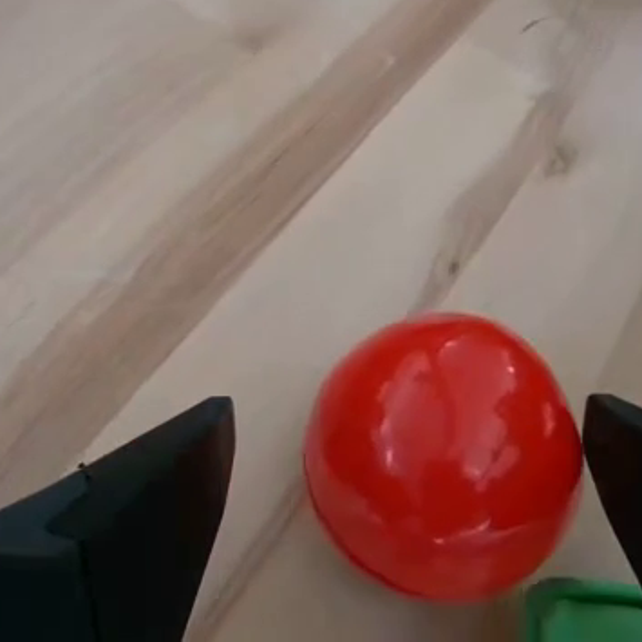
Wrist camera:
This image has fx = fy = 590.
Q1. Judging by the image, how wide do you think the round red food is? In inches, please. Answer in JSON.
A1. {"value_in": 1.9}

Q2. How far does the camera sit from the round red food? In inches, please. Answer in JSON.
A2. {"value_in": 3.7}

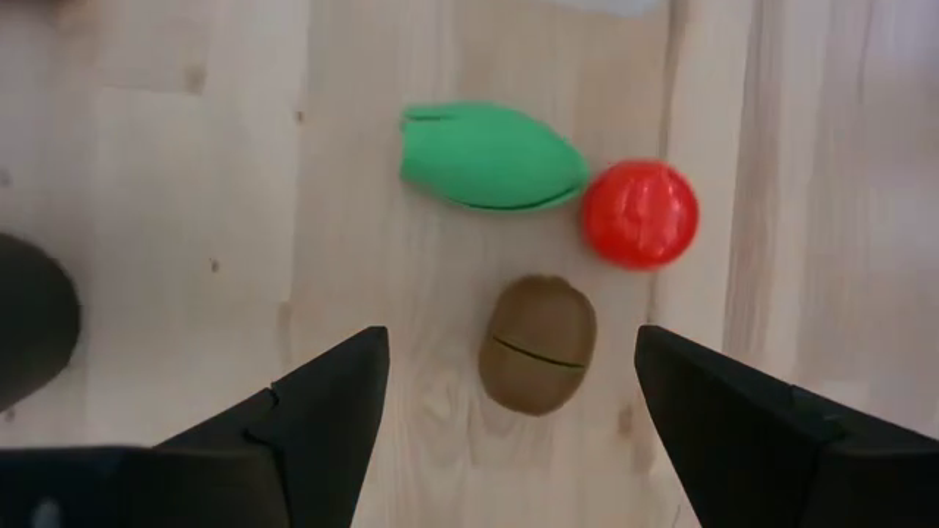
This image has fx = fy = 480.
Q3. Judging by the image, how wide do you think the brown kiwi is? In inches, please. Answer in JSON.
A3. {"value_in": 1.9}

Q4. How far does the camera sit from the brown kiwi? In inches, please. Answer in JSON.
A4. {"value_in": 8.3}

